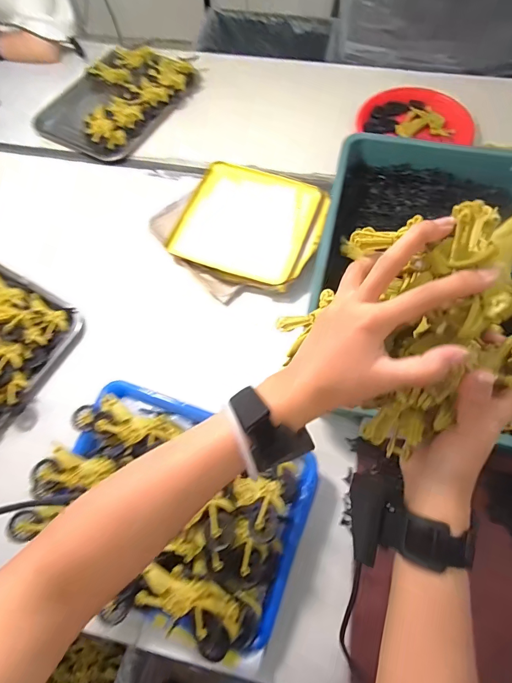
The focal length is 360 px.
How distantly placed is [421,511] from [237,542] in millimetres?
244

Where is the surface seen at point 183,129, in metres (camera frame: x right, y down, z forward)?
(-0.186, -0.544, 0.932)

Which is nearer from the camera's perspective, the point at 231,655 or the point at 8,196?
the point at 231,655

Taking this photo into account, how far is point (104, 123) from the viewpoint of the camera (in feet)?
2.56

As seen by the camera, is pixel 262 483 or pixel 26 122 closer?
pixel 262 483

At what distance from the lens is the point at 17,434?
57.4cm

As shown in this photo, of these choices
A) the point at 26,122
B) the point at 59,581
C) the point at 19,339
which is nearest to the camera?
the point at 59,581

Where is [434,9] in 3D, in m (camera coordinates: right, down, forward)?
(0.387, -0.719, 0.788)

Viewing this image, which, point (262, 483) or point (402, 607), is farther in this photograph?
point (262, 483)

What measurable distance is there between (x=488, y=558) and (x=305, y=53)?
4.866 ft

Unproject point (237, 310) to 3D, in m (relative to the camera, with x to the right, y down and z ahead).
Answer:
(-0.033, -0.056, 0.657)

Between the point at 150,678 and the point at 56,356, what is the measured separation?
0.74 metres

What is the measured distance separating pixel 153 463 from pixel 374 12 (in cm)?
101.3

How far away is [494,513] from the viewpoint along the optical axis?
0.51m

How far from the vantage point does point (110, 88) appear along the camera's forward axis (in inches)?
35.96

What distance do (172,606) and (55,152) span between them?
0.87m

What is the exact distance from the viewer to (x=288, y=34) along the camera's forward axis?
120.3cm

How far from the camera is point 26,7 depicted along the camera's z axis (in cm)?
83.7

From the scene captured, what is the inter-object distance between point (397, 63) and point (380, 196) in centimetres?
44.9

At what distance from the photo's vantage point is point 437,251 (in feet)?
0.82

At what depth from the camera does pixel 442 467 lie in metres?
0.28

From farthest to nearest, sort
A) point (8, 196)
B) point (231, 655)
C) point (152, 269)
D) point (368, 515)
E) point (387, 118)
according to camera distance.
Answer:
point (387, 118) > point (8, 196) > point (152, 269) > point (231, 655) > point (368, 515)

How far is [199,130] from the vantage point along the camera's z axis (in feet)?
3.14
